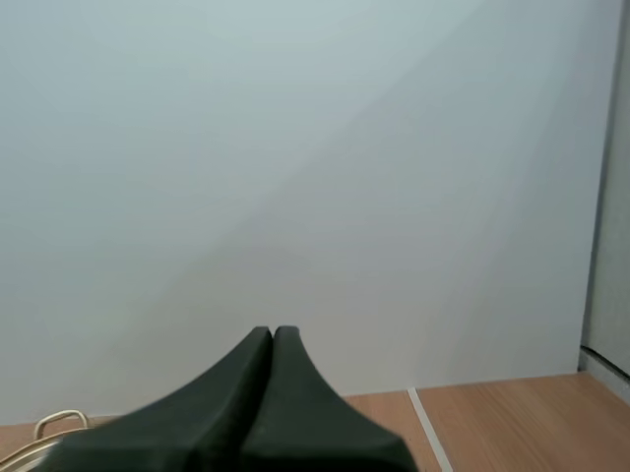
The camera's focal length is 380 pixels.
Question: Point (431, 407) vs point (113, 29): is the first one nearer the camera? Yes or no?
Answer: No.

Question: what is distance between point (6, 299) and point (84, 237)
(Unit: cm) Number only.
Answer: 14.2

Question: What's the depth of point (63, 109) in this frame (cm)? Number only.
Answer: 44.0

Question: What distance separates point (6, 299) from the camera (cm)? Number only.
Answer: 50.1

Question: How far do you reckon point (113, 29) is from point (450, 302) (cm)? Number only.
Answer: 54.1

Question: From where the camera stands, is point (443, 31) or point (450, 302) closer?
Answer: point (443, 31)

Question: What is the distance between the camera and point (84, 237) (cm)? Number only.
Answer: 48.4

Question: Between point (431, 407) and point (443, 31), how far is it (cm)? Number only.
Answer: 49.9

